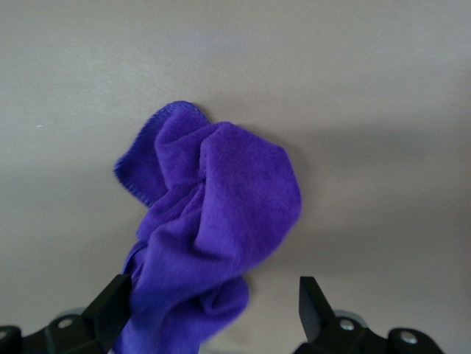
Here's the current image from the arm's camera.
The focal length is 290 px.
<question>Which way in the onboard image, up or down, gets the tool pointing at the cloth located at (213, 222)? Format: JSON</question>
<answer>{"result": "up"}</answer>
